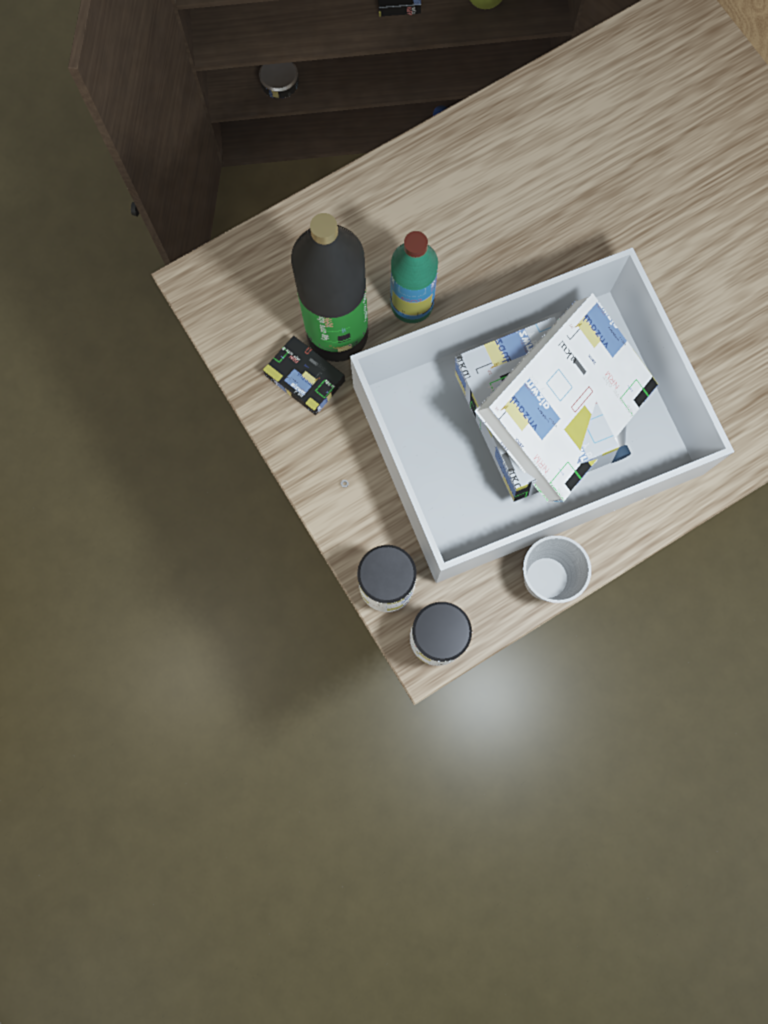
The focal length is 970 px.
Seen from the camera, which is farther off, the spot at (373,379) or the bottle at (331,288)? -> spot at (373,379)
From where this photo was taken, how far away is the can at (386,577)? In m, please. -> 1.20
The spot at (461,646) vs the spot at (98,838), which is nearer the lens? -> spot at (461,646)
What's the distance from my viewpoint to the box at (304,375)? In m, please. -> 1.34
